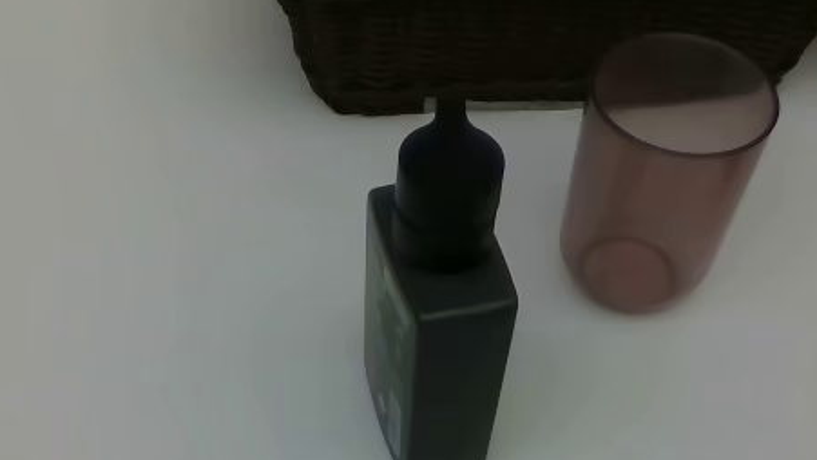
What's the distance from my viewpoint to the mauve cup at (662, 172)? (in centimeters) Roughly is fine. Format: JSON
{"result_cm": 39}
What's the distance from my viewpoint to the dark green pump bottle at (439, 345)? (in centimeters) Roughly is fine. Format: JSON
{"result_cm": 34}
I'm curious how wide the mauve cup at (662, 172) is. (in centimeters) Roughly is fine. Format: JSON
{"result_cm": 7}
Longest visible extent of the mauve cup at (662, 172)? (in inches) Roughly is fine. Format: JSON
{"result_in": 4}
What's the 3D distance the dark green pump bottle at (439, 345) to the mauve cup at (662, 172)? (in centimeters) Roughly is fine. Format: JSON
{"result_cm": 11}
